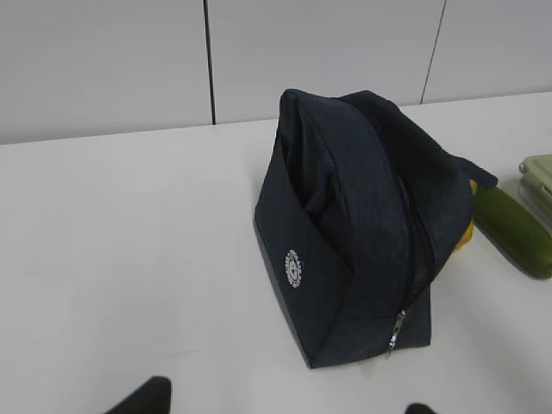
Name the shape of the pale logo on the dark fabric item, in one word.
Round
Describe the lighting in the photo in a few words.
Bright and even
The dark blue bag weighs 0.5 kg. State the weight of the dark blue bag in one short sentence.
The dark blue bag weighs 0.5 kg.
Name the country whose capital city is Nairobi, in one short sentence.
Nairobi is the capital city of Kenya.
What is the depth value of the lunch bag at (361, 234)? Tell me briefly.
Looks like 0.278 m.
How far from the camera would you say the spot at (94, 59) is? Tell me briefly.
The depth is 0.492 m.
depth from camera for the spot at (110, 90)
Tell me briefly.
Estimated at 0.521 m.
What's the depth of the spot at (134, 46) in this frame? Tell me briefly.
Approximately 0.493 m.
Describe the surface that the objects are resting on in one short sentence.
The objects are resting on a plain white surface.
